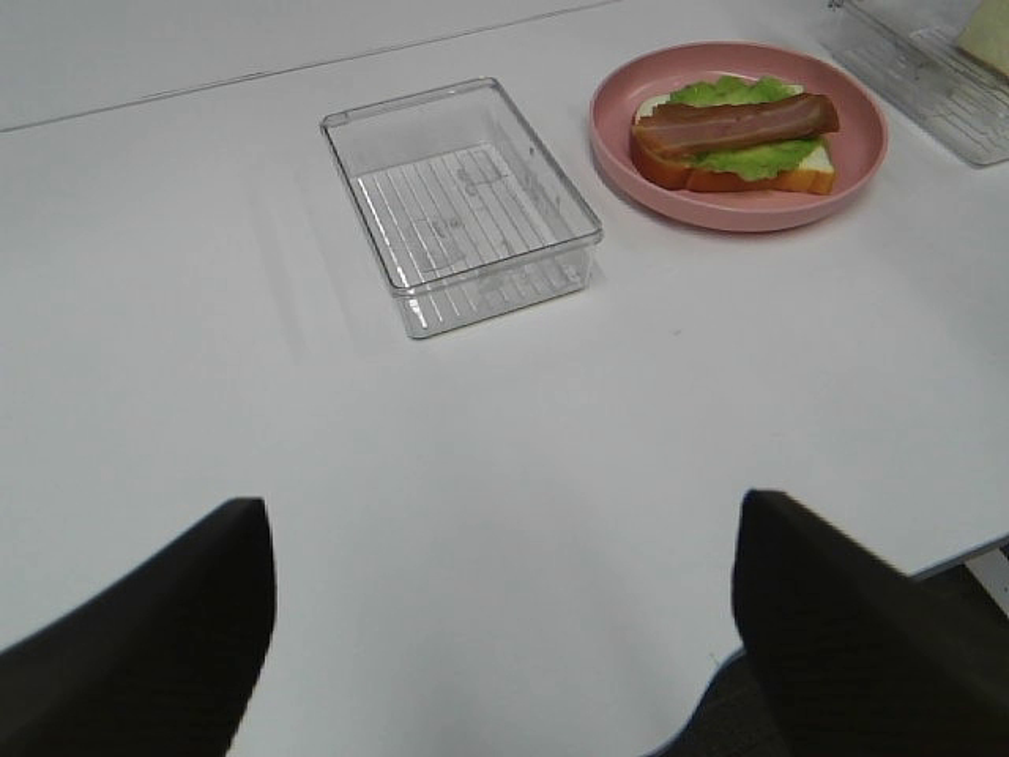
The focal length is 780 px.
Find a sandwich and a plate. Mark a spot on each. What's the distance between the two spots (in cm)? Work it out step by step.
Sandwich: pixel (727, 134), depth ≈ 53.8 cm
Plate: pixel (667, 70), depth ≈ 63.2 cm
Gap in the image plane ≈ 8.0 cm
Depth gap = 63.2 - 53.8 = 9.4 cm
Distance = sqrt(gap in the image plane^2 + depth gap^2) = sqrt(8.0^2 + 9.4^2) = 12.3 cm
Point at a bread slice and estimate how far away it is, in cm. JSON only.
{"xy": [814, 174], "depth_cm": 53.3}
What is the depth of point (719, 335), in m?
0.47
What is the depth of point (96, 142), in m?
0.62
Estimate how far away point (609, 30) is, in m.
0.71
